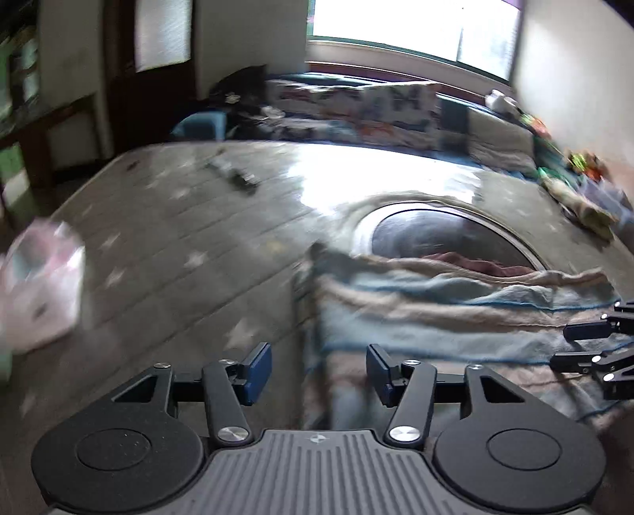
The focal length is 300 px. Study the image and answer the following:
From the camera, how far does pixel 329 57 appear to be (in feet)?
6.463

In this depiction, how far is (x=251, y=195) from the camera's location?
357 millimetres

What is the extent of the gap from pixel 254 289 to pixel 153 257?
116mm

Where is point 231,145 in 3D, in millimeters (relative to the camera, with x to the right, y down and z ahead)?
(-166, -252, 501)

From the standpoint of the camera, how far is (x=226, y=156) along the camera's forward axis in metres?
0.456

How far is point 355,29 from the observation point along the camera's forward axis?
1.910 m

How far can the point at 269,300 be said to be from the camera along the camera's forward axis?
0.765 feet

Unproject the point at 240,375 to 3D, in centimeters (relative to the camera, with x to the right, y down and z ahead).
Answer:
(-2.8, 3.5, 10.0)

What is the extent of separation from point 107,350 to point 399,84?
78.27 inches

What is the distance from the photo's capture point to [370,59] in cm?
197.8

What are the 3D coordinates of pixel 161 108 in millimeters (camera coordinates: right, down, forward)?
(-1225, -1332, 1774)

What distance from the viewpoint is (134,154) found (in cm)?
47.8

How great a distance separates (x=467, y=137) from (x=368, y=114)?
0.761 meters

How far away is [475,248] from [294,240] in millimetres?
218

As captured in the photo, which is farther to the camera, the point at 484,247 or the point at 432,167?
the point at 432,167

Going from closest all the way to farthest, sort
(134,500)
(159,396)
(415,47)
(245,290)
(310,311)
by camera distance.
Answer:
(134,500) < (159,396) < (310,311) < (245,290) < (415,47)

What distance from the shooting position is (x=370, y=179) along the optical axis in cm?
42.4

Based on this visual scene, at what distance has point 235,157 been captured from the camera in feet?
1.497

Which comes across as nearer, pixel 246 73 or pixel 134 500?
pixel 134 500

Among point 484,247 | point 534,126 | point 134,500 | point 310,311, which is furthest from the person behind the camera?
point 534,126

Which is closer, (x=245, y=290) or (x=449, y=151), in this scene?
(x=245, y=290)

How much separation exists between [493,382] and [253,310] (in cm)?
18.1

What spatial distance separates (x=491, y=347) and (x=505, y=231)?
237 mm
